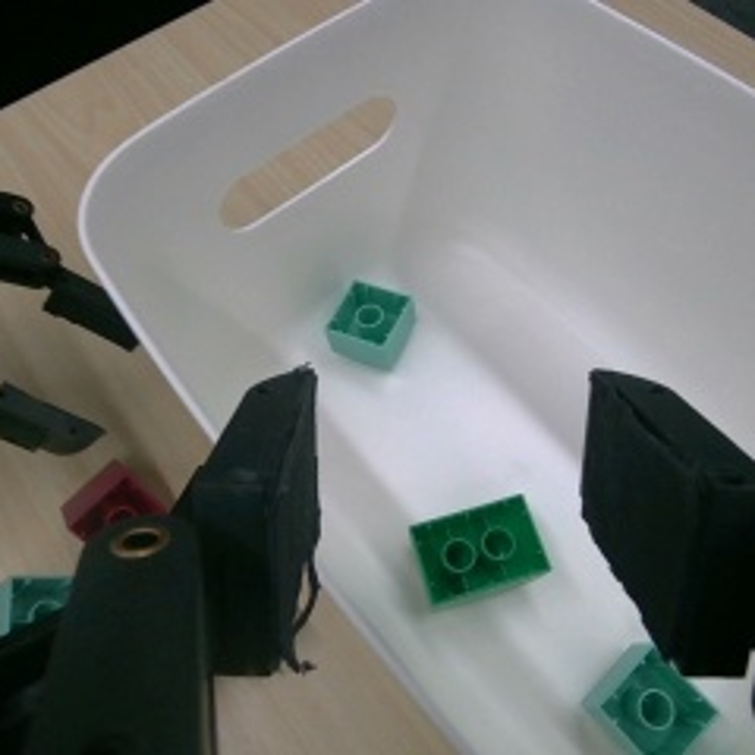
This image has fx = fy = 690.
<question>Width of the green brick located at <372, 322> please. Tell me briefly.</question>
<answer>Close to 1.4 in.</answer>
<question>Which is nearer in depth, the teal block located at <646, 703> or the green brick located at <372, 322>? Tell me briefly.</question>
<answer>Closer: the teal block</answer>
<question>need distance the teal block located at <646, 703> to the green brick located at <372, 322>
Tell me briefly.</question>
<answer>Roughly 7.6 in in a straight line.</answer>
